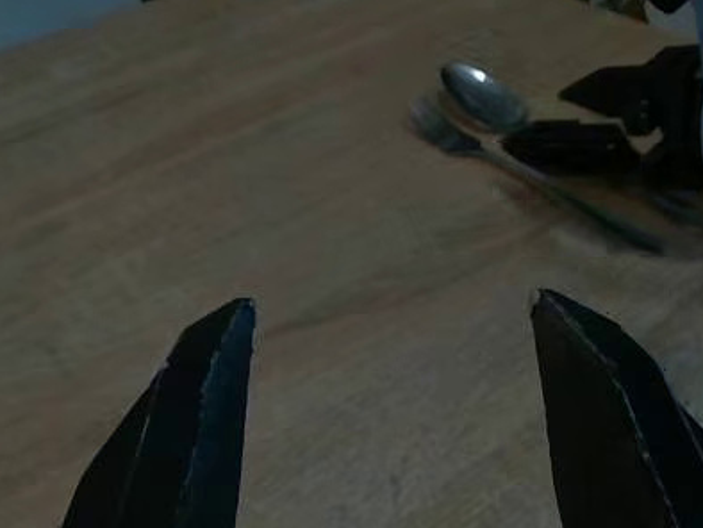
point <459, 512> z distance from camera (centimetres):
25.1
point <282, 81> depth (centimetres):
49.7
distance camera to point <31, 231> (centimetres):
38.5
